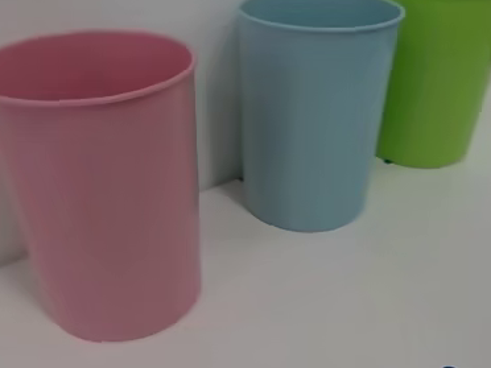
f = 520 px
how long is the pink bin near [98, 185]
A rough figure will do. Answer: 267 millimetres
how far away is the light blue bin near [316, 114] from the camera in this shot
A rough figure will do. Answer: 498 millimetres
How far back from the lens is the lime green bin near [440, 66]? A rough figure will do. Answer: 619 millimetres
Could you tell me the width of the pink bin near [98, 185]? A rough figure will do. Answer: 142 millimetres
